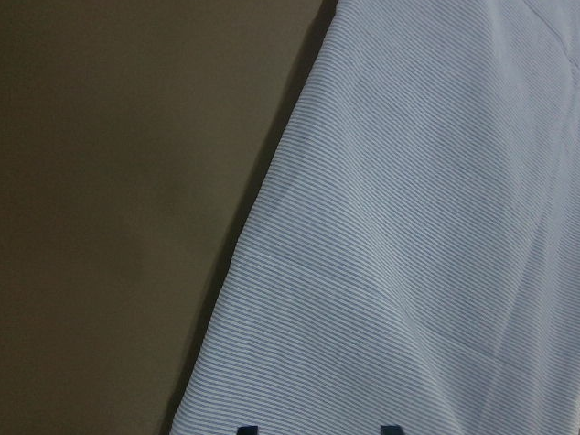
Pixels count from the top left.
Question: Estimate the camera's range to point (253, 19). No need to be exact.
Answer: 10 inches.

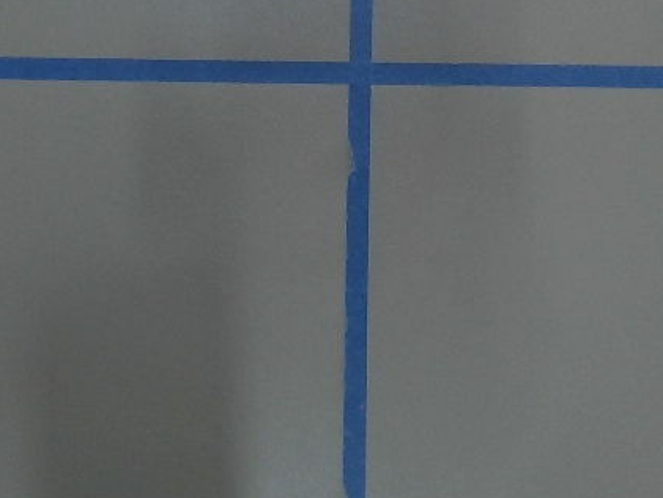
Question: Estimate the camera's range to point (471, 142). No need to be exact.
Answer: 13 inches.

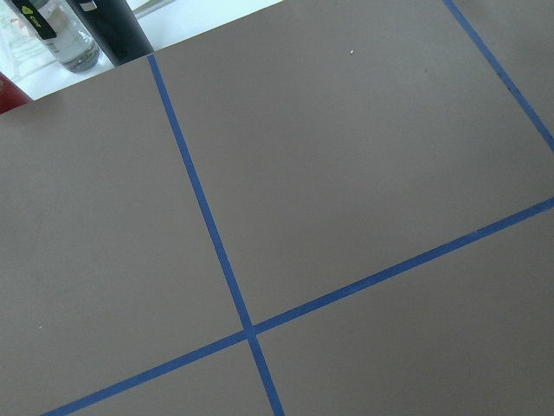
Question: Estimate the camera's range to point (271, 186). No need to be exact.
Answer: 19 inches.

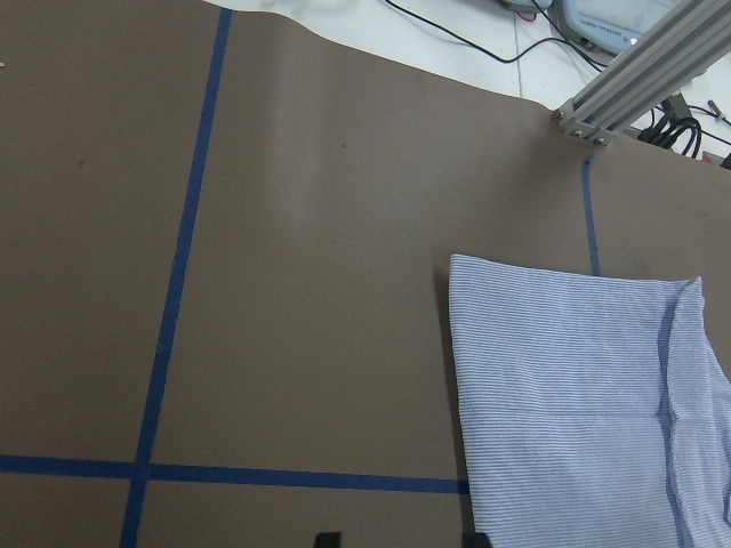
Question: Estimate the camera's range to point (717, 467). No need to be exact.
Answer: 20 inches.

